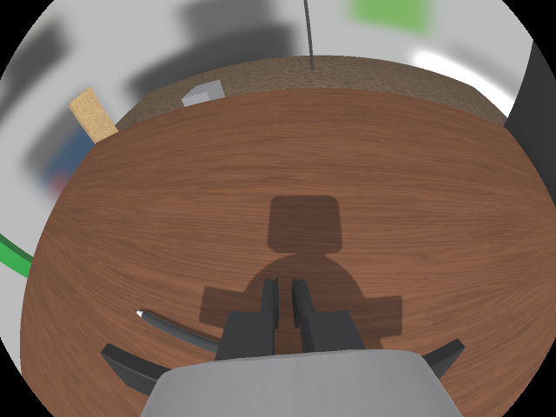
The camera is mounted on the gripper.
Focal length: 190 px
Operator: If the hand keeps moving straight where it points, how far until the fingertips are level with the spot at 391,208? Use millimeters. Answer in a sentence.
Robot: Looking down the gripper's axis, the fingertips are behind the spot at 391,208 by 29 millimeters.
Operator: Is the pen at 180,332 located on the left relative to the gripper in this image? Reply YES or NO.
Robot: YES
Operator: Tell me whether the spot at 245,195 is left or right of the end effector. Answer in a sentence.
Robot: In the photo, the spot at 245,195 is found to the left of the gripper.
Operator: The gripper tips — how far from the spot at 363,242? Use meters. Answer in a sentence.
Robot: Measured from the fingertips, the spot at 363,242 is 0.056 meters away.
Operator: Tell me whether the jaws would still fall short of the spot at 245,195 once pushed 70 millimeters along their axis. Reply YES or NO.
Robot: NO
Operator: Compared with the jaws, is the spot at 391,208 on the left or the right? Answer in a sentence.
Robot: The spot at 391,208 lies to the gripper's right.
